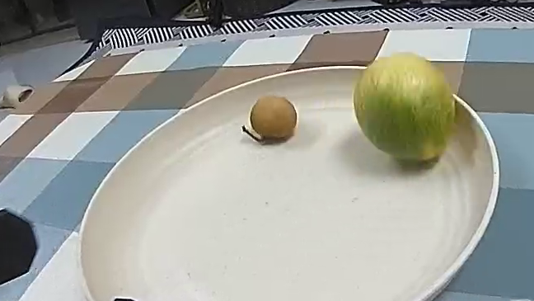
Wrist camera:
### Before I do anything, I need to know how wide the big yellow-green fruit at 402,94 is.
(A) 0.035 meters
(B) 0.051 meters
(B) 0.051 meters

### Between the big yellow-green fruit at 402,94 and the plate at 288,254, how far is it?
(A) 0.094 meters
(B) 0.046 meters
(A) 0.094 meters

